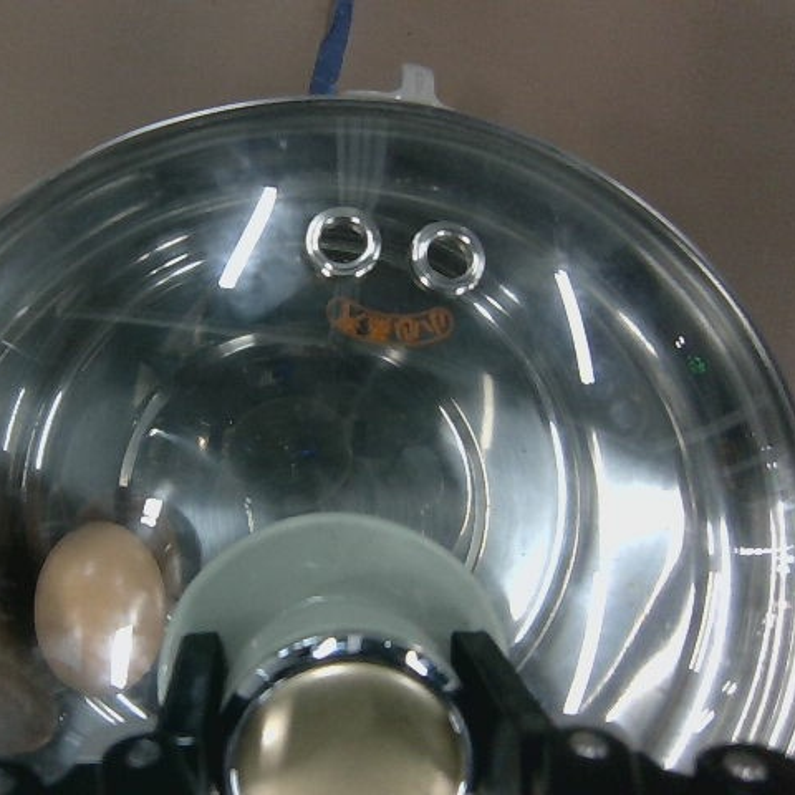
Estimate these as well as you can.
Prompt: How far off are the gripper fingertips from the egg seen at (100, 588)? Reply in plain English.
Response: About 10.1 centimeters straight-line.

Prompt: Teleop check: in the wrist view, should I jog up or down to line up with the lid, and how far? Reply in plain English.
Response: Should be 4.7 centimeters up.

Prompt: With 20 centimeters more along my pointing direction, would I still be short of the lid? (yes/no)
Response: No.

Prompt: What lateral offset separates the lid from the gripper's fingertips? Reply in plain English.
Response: My estimate is 3.4 centimeters left.

